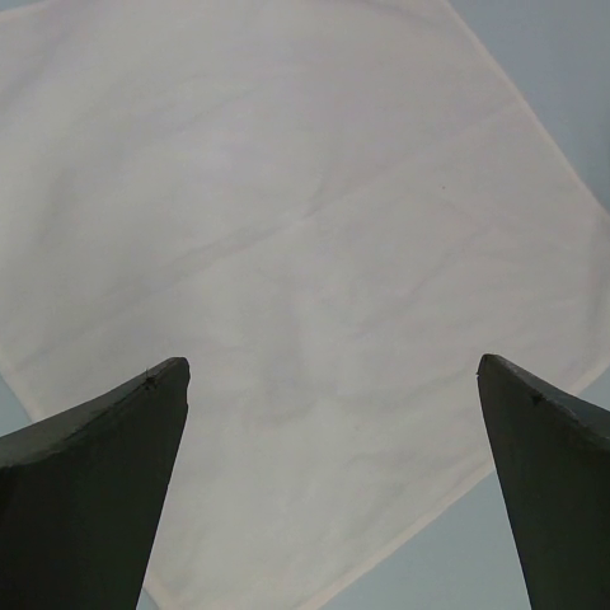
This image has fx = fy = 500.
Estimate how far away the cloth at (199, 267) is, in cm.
41.4
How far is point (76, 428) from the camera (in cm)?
9.0
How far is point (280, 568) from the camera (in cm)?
33.5
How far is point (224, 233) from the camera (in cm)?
37.0
